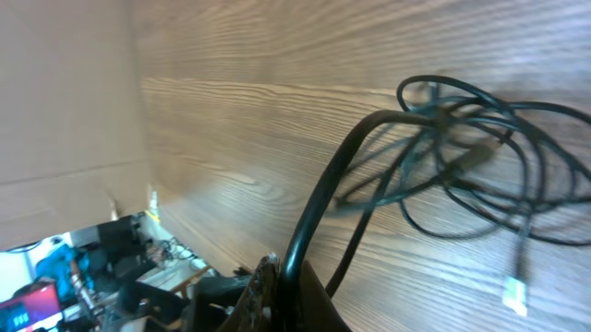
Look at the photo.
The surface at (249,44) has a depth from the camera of 0.457 m.
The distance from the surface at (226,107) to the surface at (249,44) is 0.121 m.
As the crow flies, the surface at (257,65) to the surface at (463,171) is 0.317 m.
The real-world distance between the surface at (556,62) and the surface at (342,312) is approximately 0.388 m.
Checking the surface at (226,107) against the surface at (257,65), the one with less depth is the surface at (257,65).
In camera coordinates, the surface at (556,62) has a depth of 0.228 m.
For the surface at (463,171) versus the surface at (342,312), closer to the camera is the surface at (463,171).
